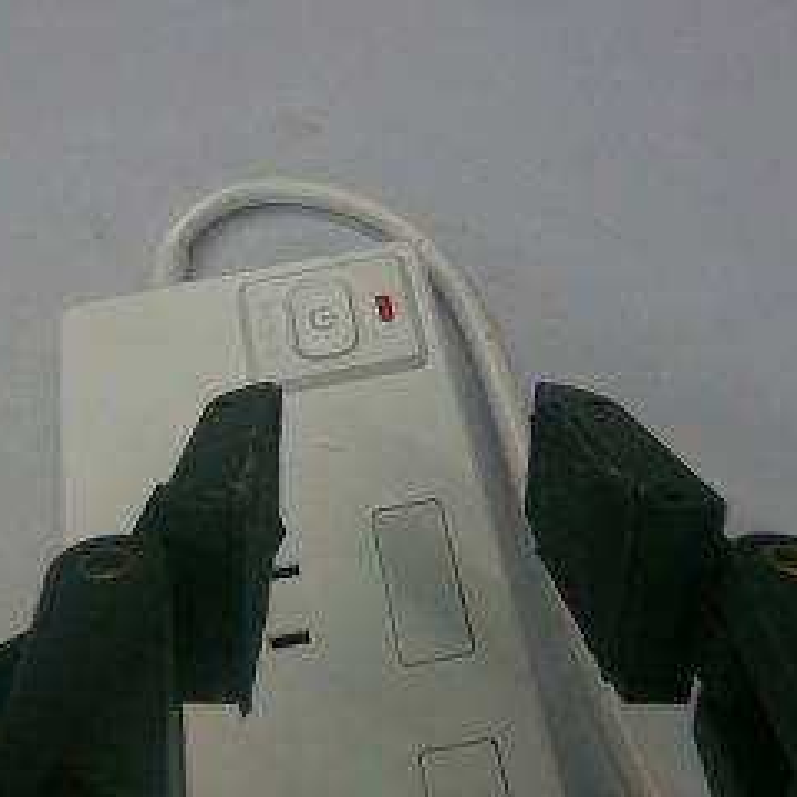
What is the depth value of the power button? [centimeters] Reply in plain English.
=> The power button sits about 16.0 cm away.
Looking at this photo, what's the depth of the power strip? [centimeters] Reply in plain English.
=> Roughly 12.8 cm from the viewpoint.
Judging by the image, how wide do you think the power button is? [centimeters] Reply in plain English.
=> I'd put it at 1.4 cm.
